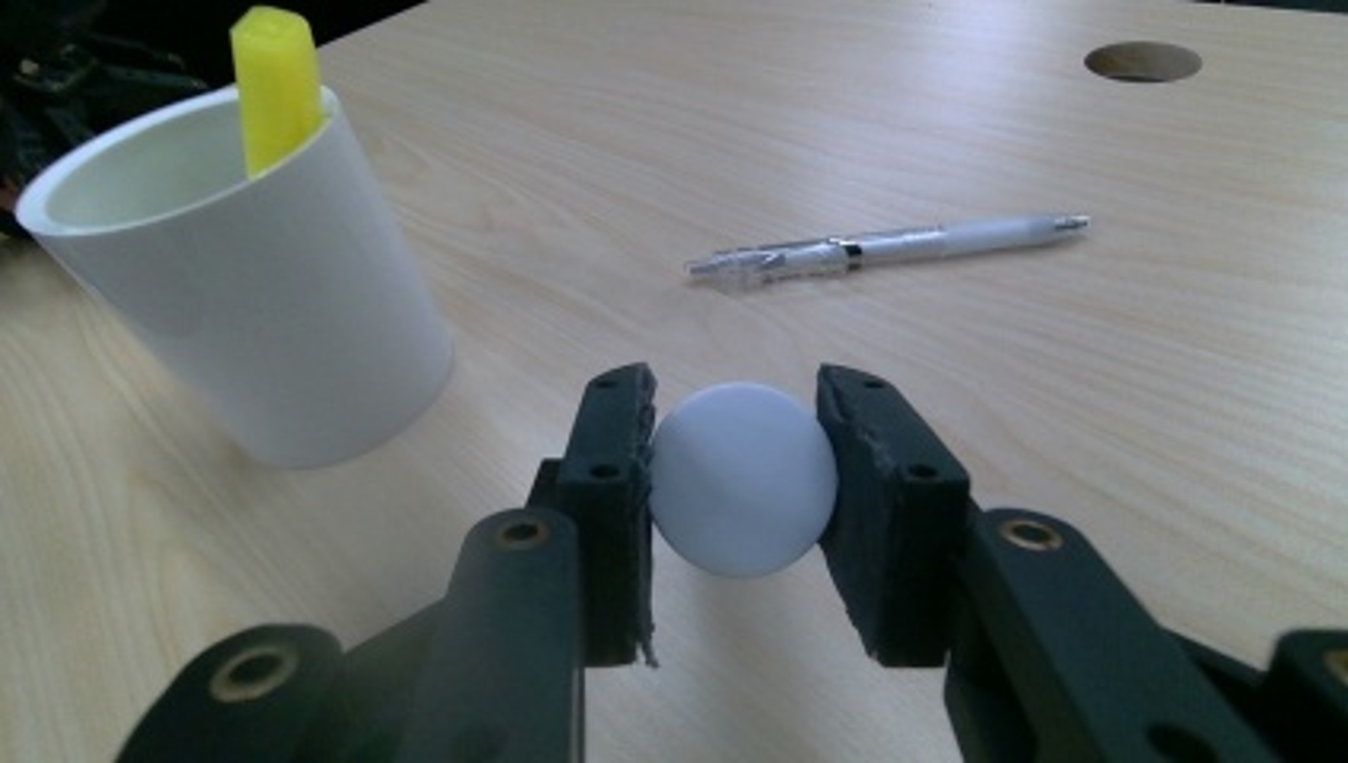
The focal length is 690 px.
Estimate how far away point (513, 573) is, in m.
0.063
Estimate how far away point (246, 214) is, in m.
0.171
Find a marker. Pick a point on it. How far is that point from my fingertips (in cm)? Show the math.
Where the fingertips would meet: pixel (727, 421), depth ≈ 11.2 cm
Marker: pixel (278, 96), depth ≈ 17.6 cm
Forward = object depth - fingertip depth = 17.6 - 11.2 = 6.4 cm
Right of the fingertips ≈ -11.0 cm
Down from the fingertips ≈ -8.0 cm
Distance = √(forward² + right² + down²) = √(6.4² + (-11.0)² + (-8.0)²) = 15.0 cm
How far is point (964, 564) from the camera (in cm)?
7.2
